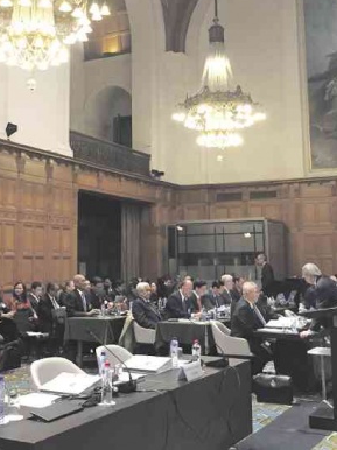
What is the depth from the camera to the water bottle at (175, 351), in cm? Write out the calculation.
Opposite edges: (174, 338), (174, 367)
Physical size parallel to the image plane ≈ 24.0 cm
Size in pixels = 367 - 338 = 29 px
Focal length ≈ 640 px
Distance = focal length × physical size / size in pixels = 640 × 24.0 / 29 = 529.7 cm
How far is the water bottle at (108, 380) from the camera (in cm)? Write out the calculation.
Opposite edges: (105, 361), (108, 405)
Physical size parallel to the image plane ≈ 27.3 cm
Size in pixels = √((108 - 105)² + (405 - 361)²) = 44 px
Distance = focal length × physical size / size in pixels = 640 × 27.3 / 44 = 397.1 cm
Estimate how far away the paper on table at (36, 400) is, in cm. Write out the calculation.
Opposite edges: (18, 398), (59, 398)
Physical size parallel to the image plane ≈ 24.8 cm
Size in pixels = 59 - 18 = 41 px
Distance = focal length × physical size / size in pixels = 640 × 24.8 / 41 = 387.1 cm
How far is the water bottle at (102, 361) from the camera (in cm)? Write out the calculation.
Opposite edges: (101, 349), (101, 376)
Physical size parallel to the image plane ≈ 17.9 cm
Size in pixels = 376 - 349 = 27 px
Distance = focal length × physical size / size in pixels = 640 × 17.9 / 27 = 424.3 cm
